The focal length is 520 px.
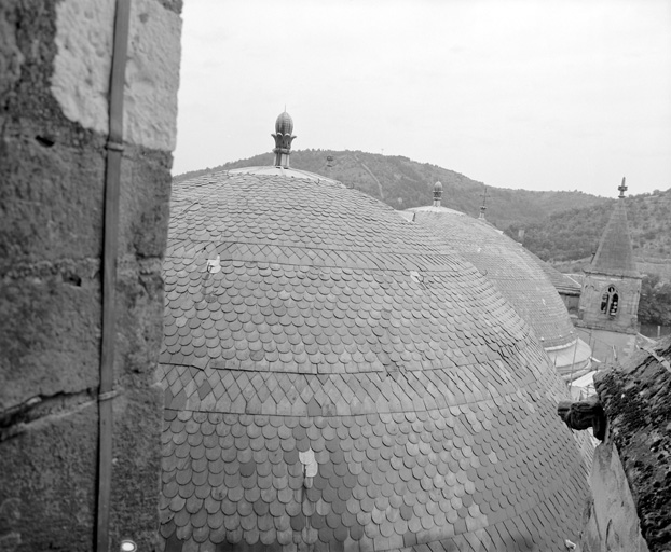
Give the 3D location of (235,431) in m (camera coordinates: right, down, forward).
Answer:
(-1.04, 1.63, 5.38)

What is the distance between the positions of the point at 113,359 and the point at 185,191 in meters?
6.92

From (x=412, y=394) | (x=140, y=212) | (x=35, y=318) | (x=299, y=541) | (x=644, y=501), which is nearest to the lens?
(x=35, y=318)

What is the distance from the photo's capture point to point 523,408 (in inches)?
289

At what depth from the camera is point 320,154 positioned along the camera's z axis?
193ft

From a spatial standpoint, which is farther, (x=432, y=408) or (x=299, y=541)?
(x=432, y=408)

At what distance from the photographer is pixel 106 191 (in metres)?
1.64

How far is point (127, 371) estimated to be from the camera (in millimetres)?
1786

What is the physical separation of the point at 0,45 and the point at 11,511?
128cm

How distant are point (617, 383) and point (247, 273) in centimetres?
439

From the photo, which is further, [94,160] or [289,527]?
[289,527]

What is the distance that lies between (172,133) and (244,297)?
14.8ft

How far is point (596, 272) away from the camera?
78.3 feet

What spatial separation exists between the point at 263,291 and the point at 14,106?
16.5ft

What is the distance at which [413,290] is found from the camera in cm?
726

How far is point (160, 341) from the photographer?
191 cm

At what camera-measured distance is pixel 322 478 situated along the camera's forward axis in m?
5.34

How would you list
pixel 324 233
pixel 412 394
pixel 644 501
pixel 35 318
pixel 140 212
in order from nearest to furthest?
pixel 35 318, pixel 140 212, pixel 644 501, pixel 412 394, pixel 324 233

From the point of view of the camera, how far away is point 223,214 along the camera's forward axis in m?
7.39

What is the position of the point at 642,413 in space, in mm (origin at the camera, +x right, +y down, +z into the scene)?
(1727, 774, 2902)

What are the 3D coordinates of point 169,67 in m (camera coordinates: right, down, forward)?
(-0.59, -0.74, 1.83)

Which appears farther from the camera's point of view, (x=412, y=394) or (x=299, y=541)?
(x=412, y=394)

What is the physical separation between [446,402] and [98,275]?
5403 millimetres
